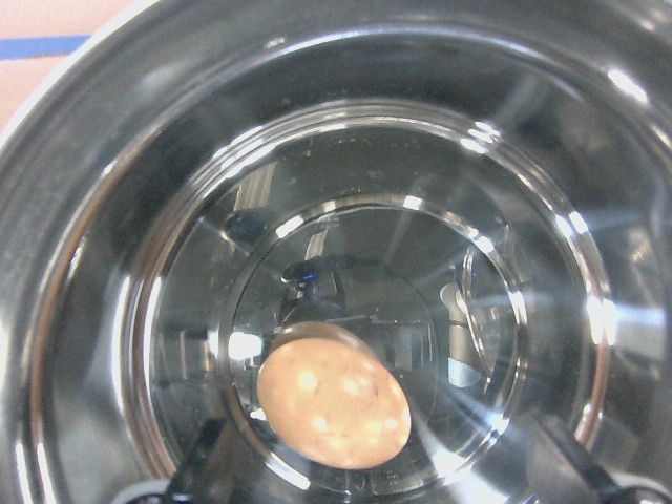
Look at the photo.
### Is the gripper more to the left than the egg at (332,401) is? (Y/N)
N

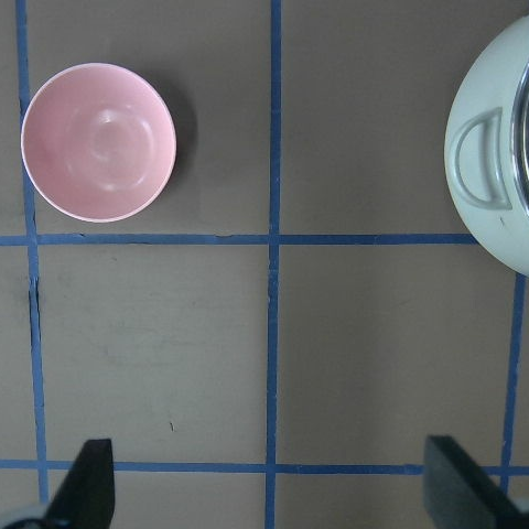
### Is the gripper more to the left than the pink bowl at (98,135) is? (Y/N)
N

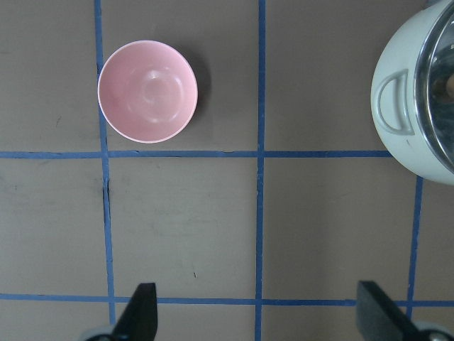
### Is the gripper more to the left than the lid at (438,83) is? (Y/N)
Y

